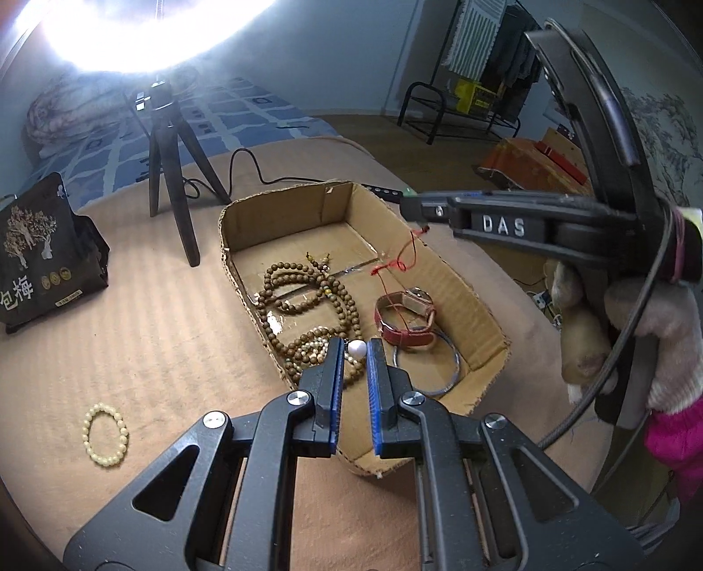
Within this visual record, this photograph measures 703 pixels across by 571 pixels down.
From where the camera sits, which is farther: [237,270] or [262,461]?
[237,270]

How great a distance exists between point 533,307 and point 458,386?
22.0 cm

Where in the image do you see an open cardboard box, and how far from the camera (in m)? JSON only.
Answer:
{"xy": [483, 321], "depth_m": 0.226}

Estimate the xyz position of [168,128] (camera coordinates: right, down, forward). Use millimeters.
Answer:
(-185, -149, 194)

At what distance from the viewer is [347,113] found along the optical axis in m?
1.701

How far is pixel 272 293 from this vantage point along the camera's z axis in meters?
0.247

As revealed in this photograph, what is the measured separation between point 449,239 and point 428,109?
2229 millimetres

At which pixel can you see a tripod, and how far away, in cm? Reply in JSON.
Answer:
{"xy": [175, 176], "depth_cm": 22.3}

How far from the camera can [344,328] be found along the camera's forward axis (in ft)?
0.787

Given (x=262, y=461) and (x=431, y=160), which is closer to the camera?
(x=262, y=461)

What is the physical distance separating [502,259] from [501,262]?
0.70 inches

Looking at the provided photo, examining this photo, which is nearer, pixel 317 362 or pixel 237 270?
pixel 317 362

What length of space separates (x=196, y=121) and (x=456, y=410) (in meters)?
0.832

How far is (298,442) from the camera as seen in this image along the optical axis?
6.6 centimetres

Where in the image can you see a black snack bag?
[43, 250]

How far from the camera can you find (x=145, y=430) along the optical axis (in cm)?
14.8

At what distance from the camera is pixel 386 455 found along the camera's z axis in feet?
0.220

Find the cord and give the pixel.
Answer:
[402,263]

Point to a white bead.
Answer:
[356, 350]

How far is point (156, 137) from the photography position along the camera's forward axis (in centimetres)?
19.4

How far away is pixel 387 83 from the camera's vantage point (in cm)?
163.8

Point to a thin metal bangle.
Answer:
(429, 364)

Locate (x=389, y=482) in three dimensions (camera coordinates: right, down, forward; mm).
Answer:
(30, 165, 170)
